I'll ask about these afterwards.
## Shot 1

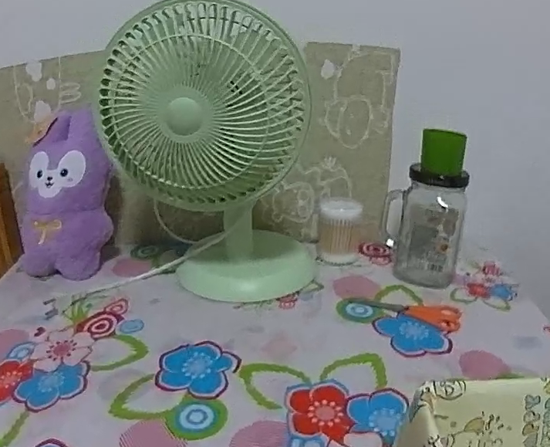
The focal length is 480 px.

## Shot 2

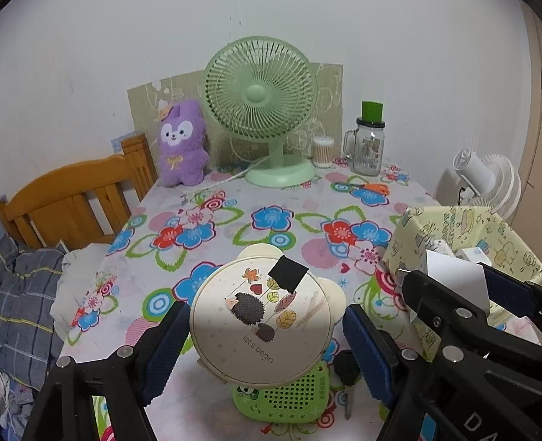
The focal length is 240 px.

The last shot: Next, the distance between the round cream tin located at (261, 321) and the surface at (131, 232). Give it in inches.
16.2 inches.
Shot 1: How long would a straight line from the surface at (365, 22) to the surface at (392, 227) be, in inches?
11.7 inches.
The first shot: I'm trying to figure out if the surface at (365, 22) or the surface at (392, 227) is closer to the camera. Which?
The surface at (365, 22).
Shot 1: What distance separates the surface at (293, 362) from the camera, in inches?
16.3 inches.
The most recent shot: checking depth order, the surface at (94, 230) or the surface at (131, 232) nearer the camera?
The surface at (131, 232).
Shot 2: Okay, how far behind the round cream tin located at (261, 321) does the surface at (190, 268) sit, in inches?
8.6 inches.
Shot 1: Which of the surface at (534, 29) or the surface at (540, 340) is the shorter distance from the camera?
The surface at (540, 340).
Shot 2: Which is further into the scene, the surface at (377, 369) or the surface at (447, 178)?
The surface at (447, 178).
